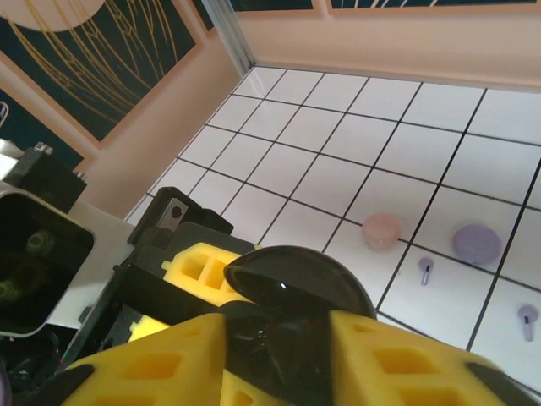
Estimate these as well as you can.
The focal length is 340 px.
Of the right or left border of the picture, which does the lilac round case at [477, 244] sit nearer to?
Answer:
right
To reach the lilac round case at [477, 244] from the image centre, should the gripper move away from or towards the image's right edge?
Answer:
towards
